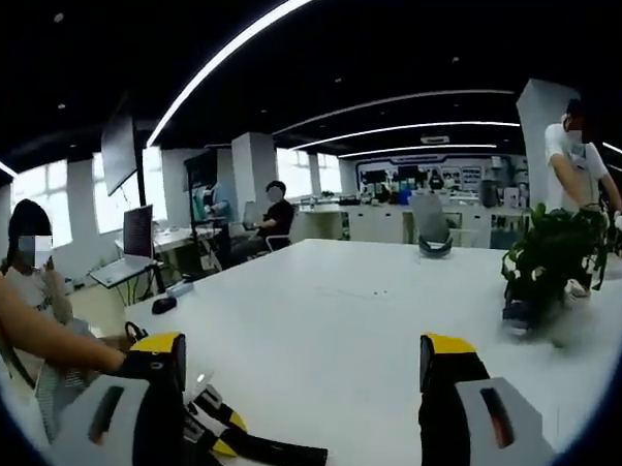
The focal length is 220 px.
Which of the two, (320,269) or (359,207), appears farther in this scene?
(359,207)

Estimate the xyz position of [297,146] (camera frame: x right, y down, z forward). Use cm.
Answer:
(-35.0, -226.5, 537.4)

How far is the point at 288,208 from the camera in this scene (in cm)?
268.2

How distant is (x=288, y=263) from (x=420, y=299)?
0.613 metres

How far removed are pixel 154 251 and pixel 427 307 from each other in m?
1.029

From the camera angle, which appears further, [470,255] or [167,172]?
[167,172]

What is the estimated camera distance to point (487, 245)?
1890 mm

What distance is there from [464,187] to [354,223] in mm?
3618

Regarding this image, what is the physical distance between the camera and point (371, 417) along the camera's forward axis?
229 mm

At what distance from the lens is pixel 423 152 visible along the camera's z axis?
4952mm

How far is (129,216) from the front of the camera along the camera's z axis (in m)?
0.836

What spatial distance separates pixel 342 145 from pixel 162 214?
15.769 ft

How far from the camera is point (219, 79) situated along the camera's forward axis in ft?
7.551

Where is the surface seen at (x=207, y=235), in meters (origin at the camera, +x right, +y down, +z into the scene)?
(-1.192, 0.019, 2.315)

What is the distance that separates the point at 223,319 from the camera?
0.550 meters

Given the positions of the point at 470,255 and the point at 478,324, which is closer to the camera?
the point at 478,324

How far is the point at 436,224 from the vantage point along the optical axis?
149.4 cm

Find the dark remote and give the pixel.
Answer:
[274,453]
